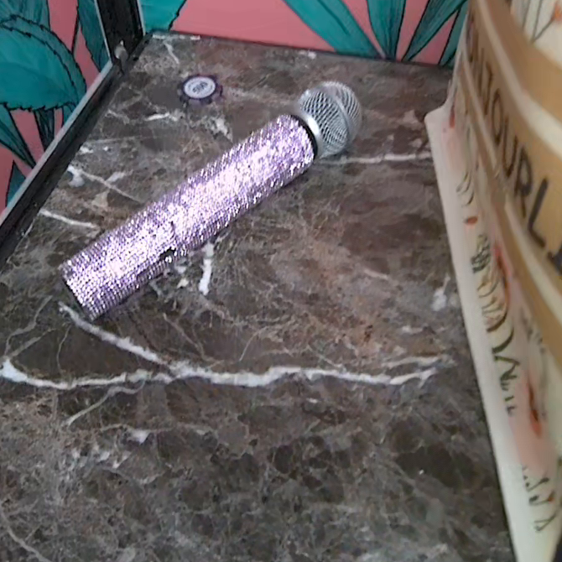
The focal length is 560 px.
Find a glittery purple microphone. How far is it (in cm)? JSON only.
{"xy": [183, 219], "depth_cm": 35.3}
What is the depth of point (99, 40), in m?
0.575
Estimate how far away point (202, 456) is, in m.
0.292
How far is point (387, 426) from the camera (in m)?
0.301
